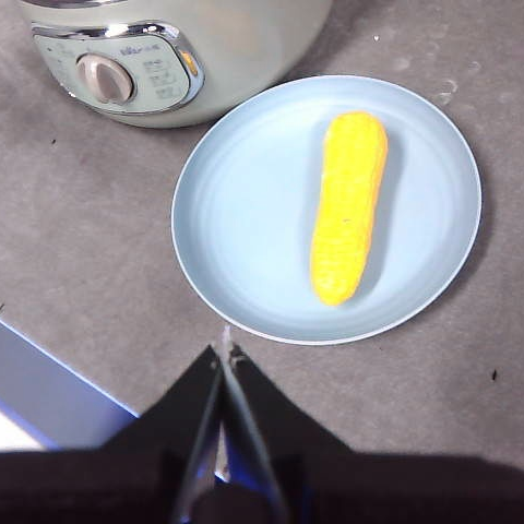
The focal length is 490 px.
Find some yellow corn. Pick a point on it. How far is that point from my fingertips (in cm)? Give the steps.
Where the fingertips would meet: pixel (223, 355), depth ≈ 13.4 cm
Yellow corn: pixel (357, 139), depth ≈ 31.5 cm
Forward = object depth - fingertip depth = 31.5 - 13.4 = 18.1 cm
Right of the fingertips ≈ 8.5 cm
Down from the fingertips ≈ -10.3 cm
Total distance = √(forward² + right² + down²) = √(18.1² + 8.5² + (-10.3)²) = 22.5 cm
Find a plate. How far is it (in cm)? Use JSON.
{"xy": [248, 188], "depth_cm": 36.5}
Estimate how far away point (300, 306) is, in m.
0.318
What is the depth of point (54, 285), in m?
0.383
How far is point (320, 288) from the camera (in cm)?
29.4
